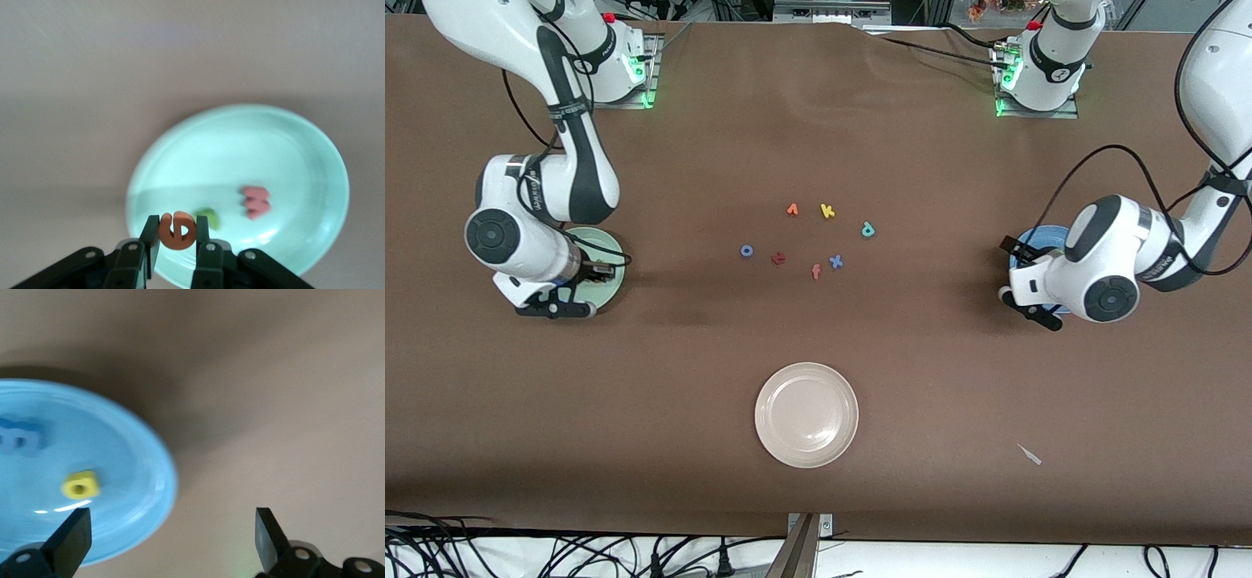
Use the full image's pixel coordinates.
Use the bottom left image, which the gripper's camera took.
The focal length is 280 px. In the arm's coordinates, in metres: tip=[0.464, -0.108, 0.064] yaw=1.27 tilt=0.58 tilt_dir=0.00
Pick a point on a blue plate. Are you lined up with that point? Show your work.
Blue plate: at (126, 470)
Going straight down, the gripper lands at: (165, 461)
Gap right in the picture ~ -0.031 m
Gap up in the picture ~ -0.024 m
Picture right, in the arm's axes = (cos(yaw), sin(yaw)) = (cos(1.27), sin(1.27)) = (0.296, 0.955)
Picture up, in the arm's axes = (-sin(yaw), cos(yaw)) = (-0.955, 0.296)
Move = gap right * picture right + gap up * picture up = -0.031 * (0.296, 0.955) + (-0.024) * (-0.955, 0.296) = (0.014, -0.037) m
Goal = tip + move = (0.464, -0.108) + (0.014, -0.037) = (0.478, -0.145) m
Distance to move = sqrt(0.014**2 + (-0.037)**2) = 0.040 m
Lined up (within 0.02 m)? 0.040 >= 0.02, so no
